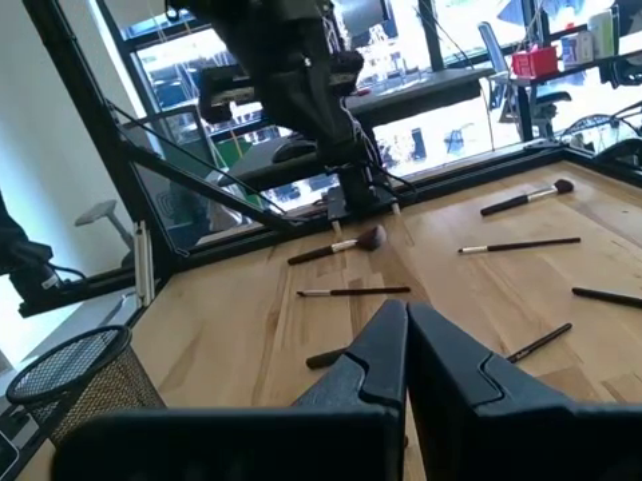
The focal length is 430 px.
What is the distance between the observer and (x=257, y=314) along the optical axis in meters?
0.56

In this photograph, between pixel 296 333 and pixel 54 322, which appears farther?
pixel 54 322

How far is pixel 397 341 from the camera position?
7.9cm

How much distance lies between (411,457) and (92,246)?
3.80m

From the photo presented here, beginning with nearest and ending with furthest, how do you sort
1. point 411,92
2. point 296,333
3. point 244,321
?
point 296,333, point 244,321, point 411,92

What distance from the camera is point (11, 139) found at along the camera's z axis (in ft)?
10.54

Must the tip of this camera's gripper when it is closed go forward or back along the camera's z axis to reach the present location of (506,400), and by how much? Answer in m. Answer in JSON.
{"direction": "back", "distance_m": 0.050}

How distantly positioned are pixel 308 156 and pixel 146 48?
2.89m

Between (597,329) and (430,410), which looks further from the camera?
(597,329)

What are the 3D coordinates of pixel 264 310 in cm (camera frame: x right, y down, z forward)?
(-7.0, 8.9, 56.1)

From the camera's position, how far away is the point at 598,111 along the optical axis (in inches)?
123.18

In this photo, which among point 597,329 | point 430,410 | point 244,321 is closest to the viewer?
point 430,410

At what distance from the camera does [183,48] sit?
3.46m

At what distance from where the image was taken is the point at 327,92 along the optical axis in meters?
0.43

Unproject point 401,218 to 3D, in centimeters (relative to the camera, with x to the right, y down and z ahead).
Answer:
(13.6, -3.7, 71.4)

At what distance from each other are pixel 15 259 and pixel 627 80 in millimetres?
3745

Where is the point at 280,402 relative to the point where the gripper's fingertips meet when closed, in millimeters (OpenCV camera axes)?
(-57, 123, 276)

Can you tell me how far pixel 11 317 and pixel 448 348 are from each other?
3.64 m

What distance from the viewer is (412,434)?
11.91 inches

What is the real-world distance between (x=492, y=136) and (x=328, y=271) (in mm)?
2575

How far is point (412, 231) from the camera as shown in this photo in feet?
2.11

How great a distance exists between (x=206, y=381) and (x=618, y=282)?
16.23 inches

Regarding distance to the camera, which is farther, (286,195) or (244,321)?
(286,195)

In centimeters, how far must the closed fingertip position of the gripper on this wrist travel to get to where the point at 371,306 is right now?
38.2

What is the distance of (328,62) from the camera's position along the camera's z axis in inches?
17.32

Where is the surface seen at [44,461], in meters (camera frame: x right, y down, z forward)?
(-0.248, 0.201, 0.420)

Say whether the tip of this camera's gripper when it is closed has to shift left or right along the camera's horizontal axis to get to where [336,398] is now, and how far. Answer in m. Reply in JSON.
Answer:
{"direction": "left", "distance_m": 0.021}
